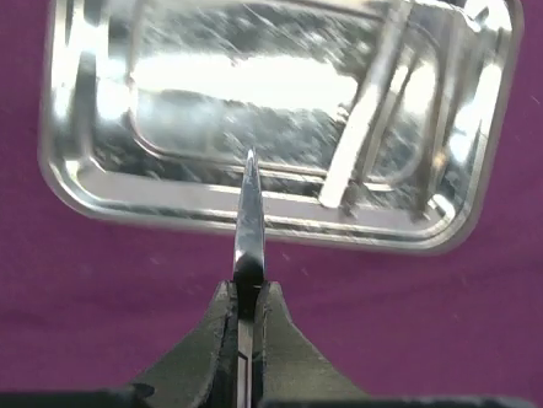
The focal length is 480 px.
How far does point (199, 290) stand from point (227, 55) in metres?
0.131

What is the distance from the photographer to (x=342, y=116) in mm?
269

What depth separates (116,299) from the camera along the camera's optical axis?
26.8 cm

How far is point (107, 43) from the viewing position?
0.790ft

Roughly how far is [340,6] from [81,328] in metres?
0.227

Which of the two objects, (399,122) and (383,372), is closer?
(399,122)

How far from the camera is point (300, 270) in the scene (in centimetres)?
28.3

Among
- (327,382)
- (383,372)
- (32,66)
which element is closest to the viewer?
(327,382)

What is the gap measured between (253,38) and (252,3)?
18 mm

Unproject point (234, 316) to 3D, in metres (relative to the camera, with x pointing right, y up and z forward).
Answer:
(-0.009, -0.026, 0.112)

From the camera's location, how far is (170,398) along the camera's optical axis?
0.220 ft

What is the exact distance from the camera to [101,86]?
0.244 m

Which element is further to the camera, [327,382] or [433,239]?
[433,239]

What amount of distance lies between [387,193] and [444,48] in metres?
0.089

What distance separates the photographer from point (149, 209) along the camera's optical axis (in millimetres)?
259

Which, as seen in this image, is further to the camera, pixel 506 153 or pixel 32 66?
pixel 506 153

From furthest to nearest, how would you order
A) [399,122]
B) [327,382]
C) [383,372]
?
[383,372] > [399,122] > [327,382]

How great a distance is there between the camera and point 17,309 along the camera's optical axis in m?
0.259

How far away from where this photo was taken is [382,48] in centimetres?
26.6

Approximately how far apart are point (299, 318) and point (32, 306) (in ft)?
0.492

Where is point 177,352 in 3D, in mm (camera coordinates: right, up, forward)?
(-18, -29, 92)

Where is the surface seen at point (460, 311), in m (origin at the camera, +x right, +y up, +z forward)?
(0.123, -0.070, 0.308)

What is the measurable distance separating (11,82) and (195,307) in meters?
0.152
